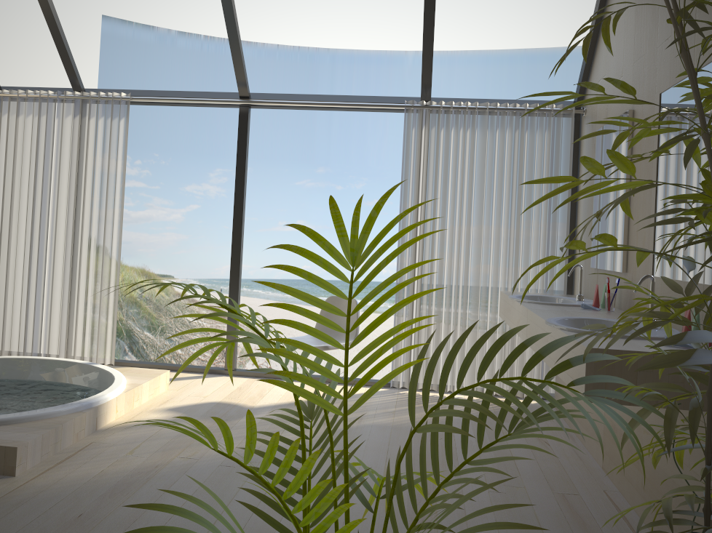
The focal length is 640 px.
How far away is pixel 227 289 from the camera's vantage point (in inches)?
586

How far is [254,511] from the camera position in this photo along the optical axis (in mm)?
1167

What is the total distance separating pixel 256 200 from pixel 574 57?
25.6ft

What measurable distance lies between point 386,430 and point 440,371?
101 centimetres

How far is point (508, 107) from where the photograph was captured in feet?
14.8

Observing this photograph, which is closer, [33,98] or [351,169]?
[33,98]

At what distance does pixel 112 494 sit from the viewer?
2.67 m

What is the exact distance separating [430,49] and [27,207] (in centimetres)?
327

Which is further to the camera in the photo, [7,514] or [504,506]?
[7,514]

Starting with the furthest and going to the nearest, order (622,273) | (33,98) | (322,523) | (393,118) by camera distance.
(393,118)
(33,98)
(622,273)
(322,523)

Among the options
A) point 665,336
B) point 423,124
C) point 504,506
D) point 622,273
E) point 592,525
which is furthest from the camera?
point 423,124

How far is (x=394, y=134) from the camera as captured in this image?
14.9 metres

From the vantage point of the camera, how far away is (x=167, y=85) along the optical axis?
46.3 ft

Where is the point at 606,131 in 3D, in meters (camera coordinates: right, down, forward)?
(0.48, -0.26, 1.24)

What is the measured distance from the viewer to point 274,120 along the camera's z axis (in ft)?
48.8

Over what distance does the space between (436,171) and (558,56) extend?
10.9 metres

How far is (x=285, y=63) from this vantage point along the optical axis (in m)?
14.9

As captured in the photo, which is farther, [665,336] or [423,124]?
[423,124]

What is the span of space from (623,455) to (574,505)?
354 mm

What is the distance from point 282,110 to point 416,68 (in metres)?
3.29

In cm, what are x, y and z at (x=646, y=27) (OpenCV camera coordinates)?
(148, -122, 323)

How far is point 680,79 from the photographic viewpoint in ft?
9.08

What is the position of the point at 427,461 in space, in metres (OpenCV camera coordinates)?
(0.36, 0.96, 3.27)
